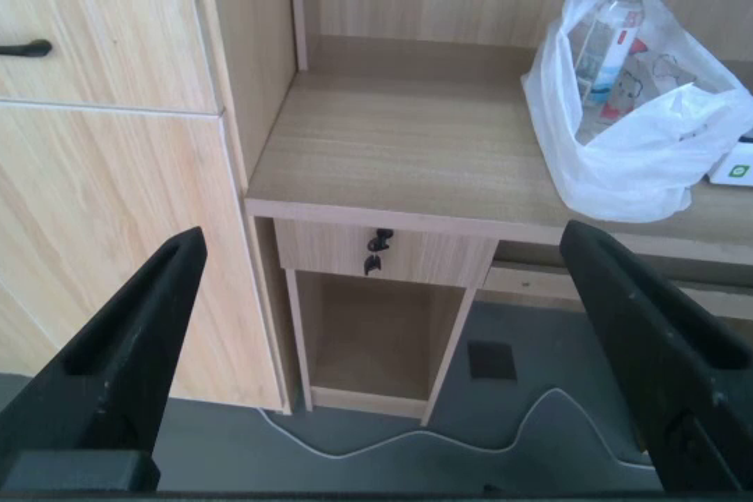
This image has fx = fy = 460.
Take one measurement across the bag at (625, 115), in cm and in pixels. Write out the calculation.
True size ~ 24.3 cm
Edges: (547, 35), (693, 184)
Size in pixels = sqrt((693 - 547)**2 + (184 - 35)**2) = 209 px
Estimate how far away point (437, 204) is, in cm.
50.3
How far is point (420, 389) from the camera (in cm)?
87.0
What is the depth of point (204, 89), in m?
0.413
